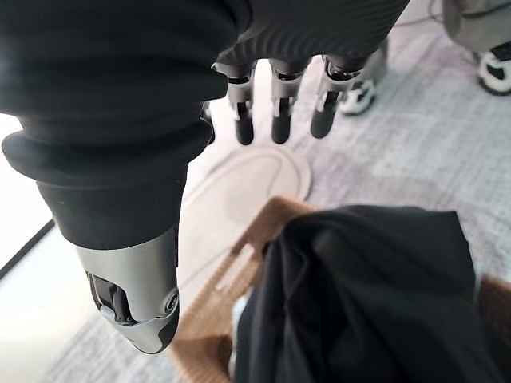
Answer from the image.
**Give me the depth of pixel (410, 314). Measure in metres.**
0.203

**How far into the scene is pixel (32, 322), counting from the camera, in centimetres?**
106.6

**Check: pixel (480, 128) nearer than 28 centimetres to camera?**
no

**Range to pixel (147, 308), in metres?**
0.093

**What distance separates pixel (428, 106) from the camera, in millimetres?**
646

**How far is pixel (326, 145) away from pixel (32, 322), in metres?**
1.396

